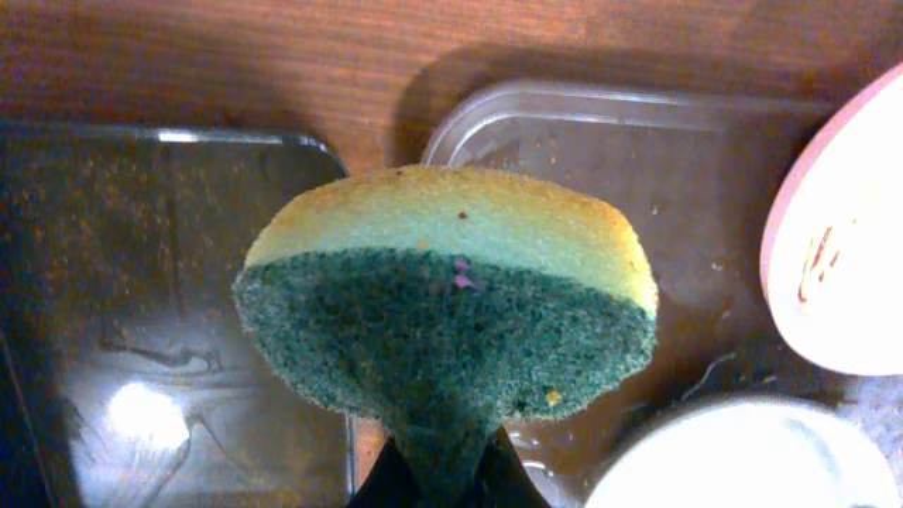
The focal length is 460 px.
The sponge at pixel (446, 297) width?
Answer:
6 centimetres
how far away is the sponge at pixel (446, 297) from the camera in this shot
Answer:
7 centimetres
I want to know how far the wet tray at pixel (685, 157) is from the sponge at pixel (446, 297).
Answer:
21 centimetres
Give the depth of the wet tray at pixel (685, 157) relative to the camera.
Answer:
23 centimetres
